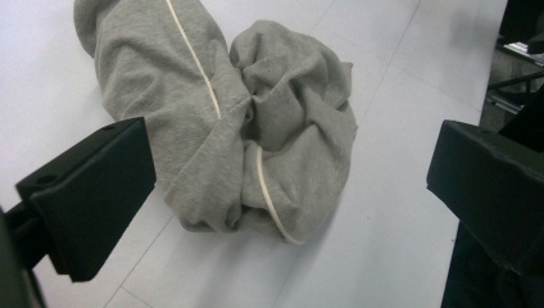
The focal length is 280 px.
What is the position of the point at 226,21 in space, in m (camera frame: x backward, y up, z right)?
(-0.296, 0.141, -0.047)

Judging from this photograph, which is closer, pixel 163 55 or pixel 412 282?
pixel 163 55

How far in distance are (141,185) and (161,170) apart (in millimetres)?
86

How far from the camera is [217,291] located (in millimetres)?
184

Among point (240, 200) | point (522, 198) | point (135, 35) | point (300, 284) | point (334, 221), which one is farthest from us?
point (334, 221)

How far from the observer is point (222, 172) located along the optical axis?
0.467 ft

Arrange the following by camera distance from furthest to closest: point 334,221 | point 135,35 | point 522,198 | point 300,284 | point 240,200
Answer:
point 334,221 → point 300,284 → point 135,35 → point 240,200 → point 522,198

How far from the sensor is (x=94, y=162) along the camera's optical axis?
6.3cm

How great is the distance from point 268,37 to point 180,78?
0.209ft

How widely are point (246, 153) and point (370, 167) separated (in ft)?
0.408

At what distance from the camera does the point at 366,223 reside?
21.8cm

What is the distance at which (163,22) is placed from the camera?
18.1 centimetres

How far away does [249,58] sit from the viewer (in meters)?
0.183

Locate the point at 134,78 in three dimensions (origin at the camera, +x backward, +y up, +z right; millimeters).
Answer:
(-168, 45, -83)

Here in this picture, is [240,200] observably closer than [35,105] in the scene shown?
Yes

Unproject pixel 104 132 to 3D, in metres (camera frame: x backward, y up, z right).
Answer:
(-0.076, 0.006, -0.046)

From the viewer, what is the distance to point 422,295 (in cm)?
20.0

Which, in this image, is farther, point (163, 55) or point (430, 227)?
point (430, 227)

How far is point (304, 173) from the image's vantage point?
160 mm

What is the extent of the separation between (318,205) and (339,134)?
52 mm

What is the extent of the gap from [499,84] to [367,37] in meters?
1.158

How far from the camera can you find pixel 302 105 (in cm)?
18.8

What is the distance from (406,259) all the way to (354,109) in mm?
137
